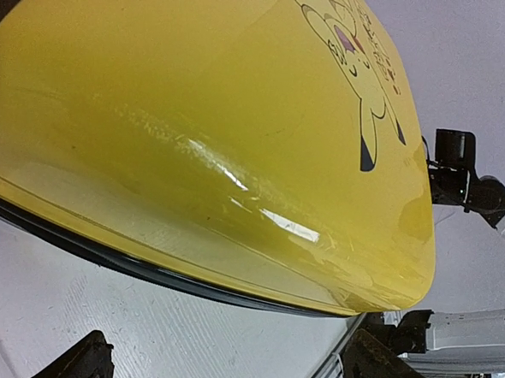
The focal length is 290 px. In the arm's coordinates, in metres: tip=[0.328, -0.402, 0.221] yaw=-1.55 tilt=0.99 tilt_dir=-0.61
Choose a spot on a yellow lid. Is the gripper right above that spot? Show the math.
Yellow lid: pixel (222, 145)
Where the gripper would land: (84, 304)
Gap right in the picture ≈ -0.017 m (measured in the arm's xy plane; from this camera angle, the point appears right of the landing spot)
Gap up in the picture ≈ 0.065 m
Picture right, in the arm's axes = (cos(yaw), sin(yaw)) = (cos(-1.55), sin(-1.55)) = (0.021, -1.000)
Picture up, in the arm's axes = (-sin(yaw), cos(yaw)) = (1.000, 0.021)
Move = gap right × picture right + gap up × picture up = -0.017 × (0.021, -1.000) + 0.065 × (1.000, 0.021) = (0.065, 0.018) m
New position = tip + move = (0.328, -0.402) + (0.065, 0.018) = (0.393, -0.384) m
Distance to move = √(0.065² + 0.018²) = 0.067 m
Lined up (within 0.02 m)? 0.067 ≥ 0.02, so no
